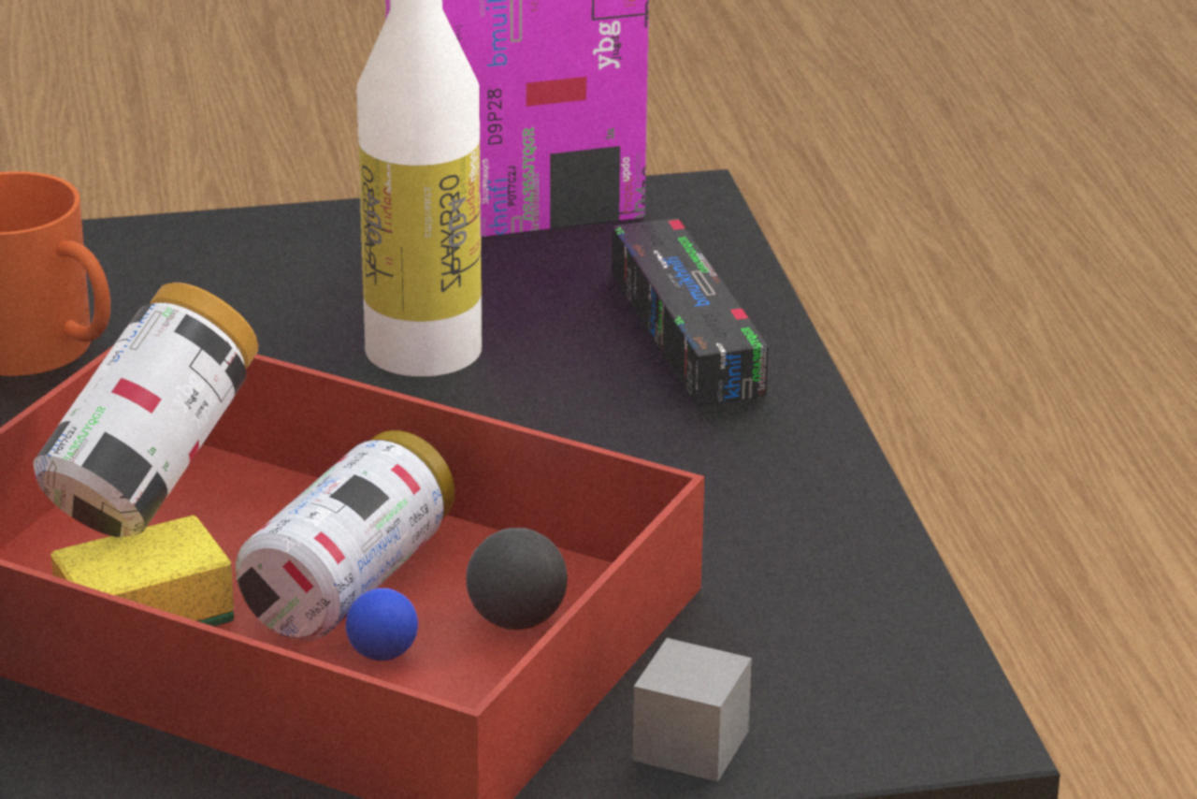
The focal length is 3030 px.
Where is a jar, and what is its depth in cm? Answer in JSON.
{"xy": [147, 411], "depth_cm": 166.5}
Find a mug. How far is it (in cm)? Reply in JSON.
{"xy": [45, 276], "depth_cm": 191.9}
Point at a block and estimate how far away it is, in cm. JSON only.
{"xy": [691, 709], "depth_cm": 156.3}
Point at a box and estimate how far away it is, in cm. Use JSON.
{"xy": [689, 312], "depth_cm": 195.0}
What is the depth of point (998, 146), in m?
4.168
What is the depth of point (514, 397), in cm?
192.7
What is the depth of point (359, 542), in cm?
166.6
